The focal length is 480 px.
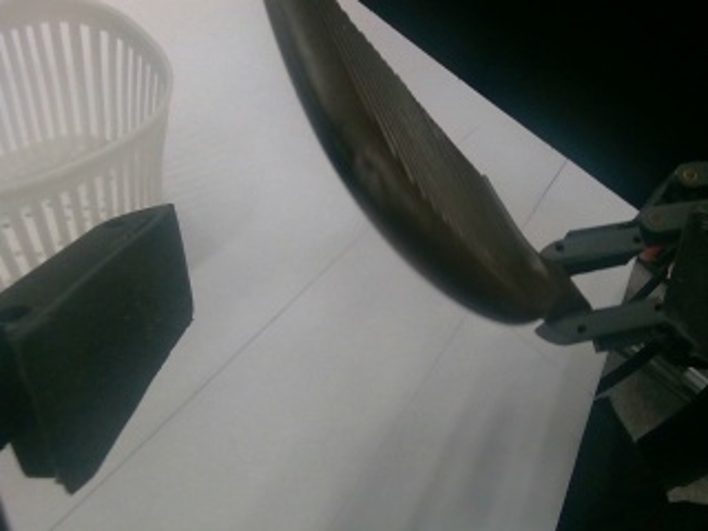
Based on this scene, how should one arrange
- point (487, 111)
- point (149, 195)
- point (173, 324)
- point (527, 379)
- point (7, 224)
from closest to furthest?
point (173, 324) → point (7, 224) → point (149, 195) → point (527, 379) → point (487, 111)

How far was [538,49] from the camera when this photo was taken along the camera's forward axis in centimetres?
90.8

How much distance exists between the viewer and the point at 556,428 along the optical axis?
302 mm

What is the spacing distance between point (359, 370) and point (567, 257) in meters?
0.150

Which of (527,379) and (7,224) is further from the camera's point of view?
(527,379)

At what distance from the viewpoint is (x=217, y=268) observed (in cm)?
29.0

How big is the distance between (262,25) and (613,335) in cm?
40.9

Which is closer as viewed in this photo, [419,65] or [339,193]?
[339,193]

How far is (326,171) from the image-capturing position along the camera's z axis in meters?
0.364

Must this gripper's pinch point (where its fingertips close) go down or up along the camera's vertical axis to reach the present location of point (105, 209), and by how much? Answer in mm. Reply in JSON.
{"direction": "up", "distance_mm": 20}

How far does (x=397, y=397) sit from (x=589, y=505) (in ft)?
0.448

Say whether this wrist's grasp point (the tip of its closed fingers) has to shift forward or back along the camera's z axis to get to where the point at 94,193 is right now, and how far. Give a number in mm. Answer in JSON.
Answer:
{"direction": "forward", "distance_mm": 96}

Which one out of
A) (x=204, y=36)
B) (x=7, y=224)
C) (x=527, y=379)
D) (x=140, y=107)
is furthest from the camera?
(x=204, y=36)

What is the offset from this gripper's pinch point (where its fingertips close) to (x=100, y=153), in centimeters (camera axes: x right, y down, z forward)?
(-10.9, -3.8, 8.3)

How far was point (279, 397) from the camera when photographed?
0.258 metres

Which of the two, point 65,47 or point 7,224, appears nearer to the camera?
point 7,224

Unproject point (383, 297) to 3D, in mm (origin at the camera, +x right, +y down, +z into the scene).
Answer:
(20, 21, 316)

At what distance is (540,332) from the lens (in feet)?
0.547

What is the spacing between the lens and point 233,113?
365mm

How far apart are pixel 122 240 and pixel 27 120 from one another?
9.67 inches

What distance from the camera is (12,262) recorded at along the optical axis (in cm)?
20.4

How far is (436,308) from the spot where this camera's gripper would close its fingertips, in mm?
225

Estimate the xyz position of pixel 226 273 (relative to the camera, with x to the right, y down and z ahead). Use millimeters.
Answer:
(-74, 5, 290)

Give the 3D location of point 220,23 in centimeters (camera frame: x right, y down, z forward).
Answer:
(-11.3, -20.7, 42.1)

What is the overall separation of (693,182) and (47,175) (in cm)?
23.3

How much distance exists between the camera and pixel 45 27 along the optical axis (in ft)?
0.793

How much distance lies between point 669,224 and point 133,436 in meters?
0.242
